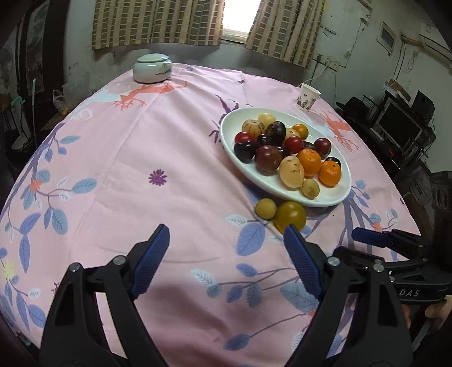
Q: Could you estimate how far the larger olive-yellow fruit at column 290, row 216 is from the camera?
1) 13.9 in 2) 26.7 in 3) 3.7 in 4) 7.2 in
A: 4
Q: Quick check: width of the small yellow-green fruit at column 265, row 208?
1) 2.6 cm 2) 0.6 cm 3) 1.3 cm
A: 1
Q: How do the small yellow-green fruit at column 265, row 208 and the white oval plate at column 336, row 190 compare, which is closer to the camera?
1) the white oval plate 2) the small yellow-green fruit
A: 2
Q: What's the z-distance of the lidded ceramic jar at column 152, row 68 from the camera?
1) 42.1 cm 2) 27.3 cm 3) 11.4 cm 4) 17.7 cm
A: 1
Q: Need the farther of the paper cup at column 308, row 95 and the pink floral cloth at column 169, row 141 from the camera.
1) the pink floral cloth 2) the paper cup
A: 2
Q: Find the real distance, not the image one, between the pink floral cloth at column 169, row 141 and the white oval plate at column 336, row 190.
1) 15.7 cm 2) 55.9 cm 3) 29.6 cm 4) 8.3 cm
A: 3
